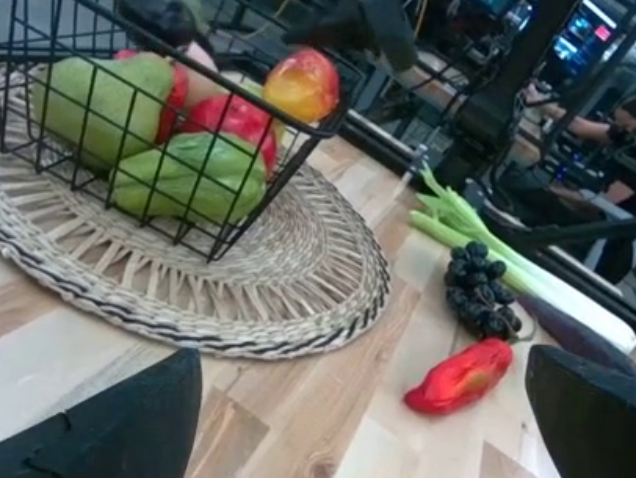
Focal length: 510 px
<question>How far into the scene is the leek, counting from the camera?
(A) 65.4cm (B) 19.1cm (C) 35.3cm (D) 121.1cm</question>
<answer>A</answer>
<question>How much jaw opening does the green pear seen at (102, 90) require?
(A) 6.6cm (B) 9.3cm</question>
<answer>B</answer>
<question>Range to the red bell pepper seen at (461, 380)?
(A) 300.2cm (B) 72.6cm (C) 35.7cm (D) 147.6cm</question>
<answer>C</answer>
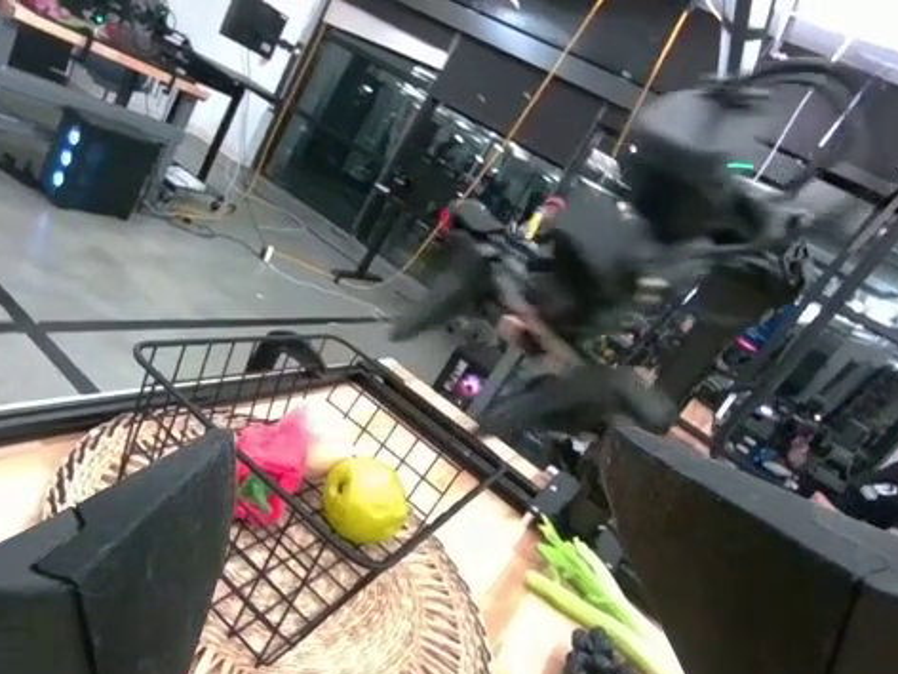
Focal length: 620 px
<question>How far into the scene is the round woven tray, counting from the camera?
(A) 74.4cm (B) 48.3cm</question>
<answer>B</answer>
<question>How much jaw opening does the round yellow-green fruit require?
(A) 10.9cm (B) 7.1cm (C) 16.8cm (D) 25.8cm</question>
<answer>B</answer>
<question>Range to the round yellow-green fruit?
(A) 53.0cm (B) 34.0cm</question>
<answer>A</answer>
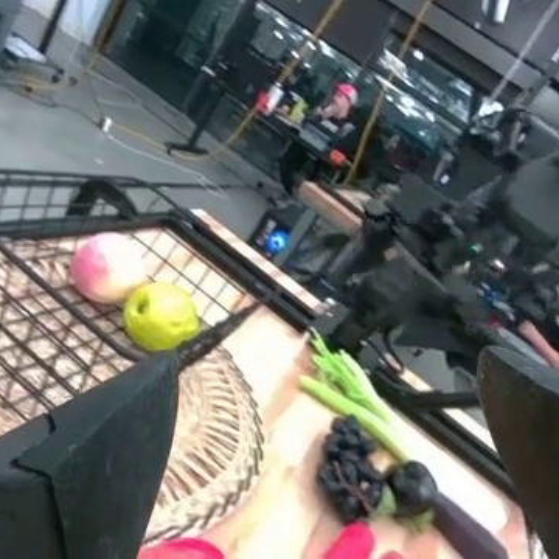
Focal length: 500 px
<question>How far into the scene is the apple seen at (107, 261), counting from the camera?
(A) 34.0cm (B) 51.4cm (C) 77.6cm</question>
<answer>B</answer>
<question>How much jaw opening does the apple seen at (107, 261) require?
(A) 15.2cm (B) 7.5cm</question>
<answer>B</answer>
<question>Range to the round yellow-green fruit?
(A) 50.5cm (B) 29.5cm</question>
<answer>A</answer>
